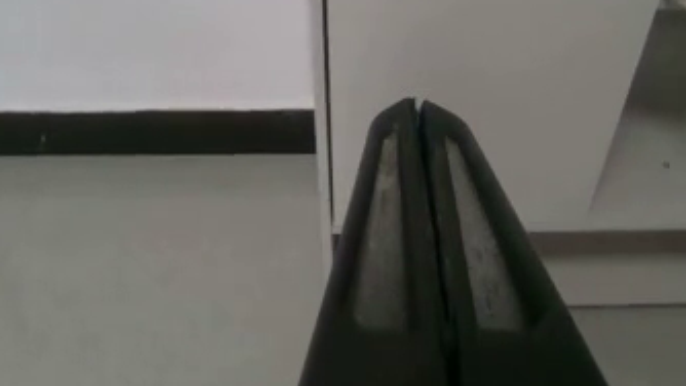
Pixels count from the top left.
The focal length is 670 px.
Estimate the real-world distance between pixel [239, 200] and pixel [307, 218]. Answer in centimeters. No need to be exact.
Around 8 cm.
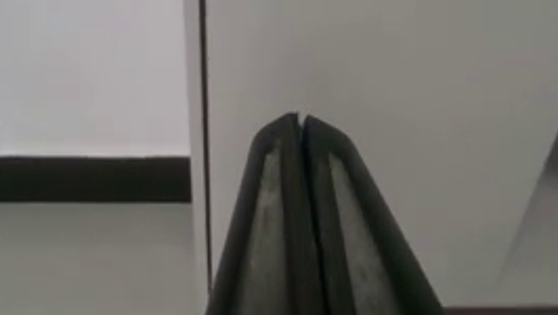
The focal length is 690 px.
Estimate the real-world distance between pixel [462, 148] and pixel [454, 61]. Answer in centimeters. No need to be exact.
Around 6 cm.
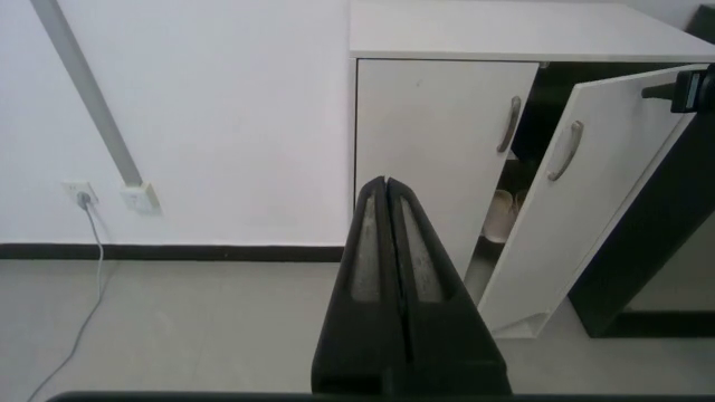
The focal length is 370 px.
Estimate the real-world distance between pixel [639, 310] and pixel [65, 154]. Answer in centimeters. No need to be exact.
Around 129 cm.
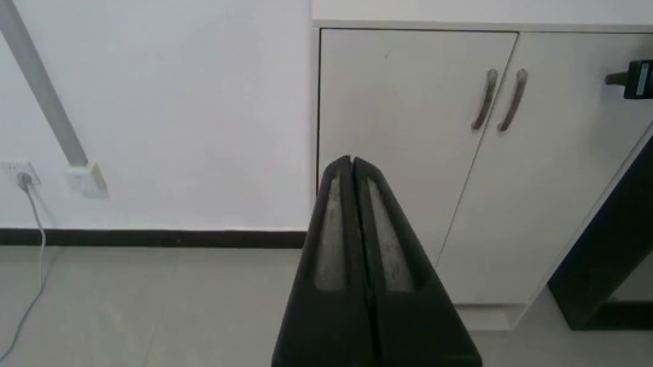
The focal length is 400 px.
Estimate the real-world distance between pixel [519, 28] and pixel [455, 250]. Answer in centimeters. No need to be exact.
Around 37 cm.
